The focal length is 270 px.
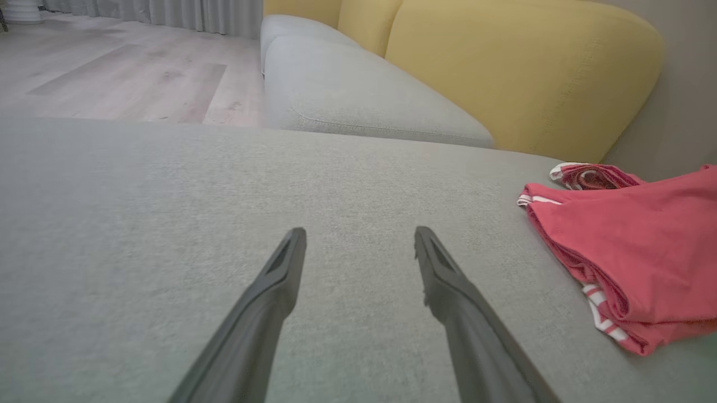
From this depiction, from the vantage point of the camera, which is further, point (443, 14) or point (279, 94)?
point (443, 14)

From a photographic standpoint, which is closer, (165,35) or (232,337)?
(232,337)

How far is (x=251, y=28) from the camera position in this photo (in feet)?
9.718

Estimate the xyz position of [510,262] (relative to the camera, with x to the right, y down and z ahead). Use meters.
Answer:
(0.128, 0.041, 0.229)

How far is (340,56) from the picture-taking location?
0.995m

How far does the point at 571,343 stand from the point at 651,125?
84.3 centimetres

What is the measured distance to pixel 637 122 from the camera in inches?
27.24

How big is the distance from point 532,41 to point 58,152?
35.76 inches

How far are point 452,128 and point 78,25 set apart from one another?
3.290 meters

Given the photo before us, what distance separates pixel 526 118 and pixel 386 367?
749mm

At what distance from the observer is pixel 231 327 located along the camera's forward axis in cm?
6.4

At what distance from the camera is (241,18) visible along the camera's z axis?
288.7 centimetres

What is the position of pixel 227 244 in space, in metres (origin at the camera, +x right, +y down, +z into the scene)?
(-0.088, 0.021, 0.182)

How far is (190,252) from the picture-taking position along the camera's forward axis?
6.77 inches

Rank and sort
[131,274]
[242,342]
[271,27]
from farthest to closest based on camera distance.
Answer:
[271,27] → [131,274] → [242,342]

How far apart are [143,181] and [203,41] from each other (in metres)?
3.018

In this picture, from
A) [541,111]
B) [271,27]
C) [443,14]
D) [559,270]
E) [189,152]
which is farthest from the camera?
[271,27]

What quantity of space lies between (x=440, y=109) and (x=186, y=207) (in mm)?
663

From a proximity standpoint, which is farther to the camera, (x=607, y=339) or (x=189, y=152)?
(x=189, y=152)

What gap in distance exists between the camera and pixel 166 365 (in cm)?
12.4

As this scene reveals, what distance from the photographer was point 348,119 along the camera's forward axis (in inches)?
22.05

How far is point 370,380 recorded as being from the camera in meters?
0.140

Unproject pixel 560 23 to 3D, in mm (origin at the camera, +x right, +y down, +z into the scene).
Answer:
(473, -442, 608)
